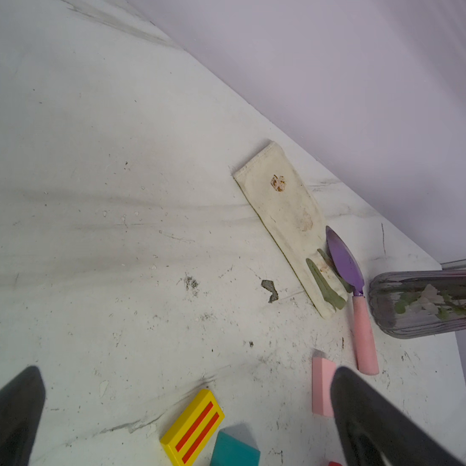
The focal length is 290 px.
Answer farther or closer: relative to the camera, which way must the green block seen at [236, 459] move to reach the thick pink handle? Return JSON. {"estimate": "farther"}
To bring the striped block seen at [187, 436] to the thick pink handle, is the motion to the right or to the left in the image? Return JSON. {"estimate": "right"}
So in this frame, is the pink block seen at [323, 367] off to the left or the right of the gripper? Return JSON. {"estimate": "right"}
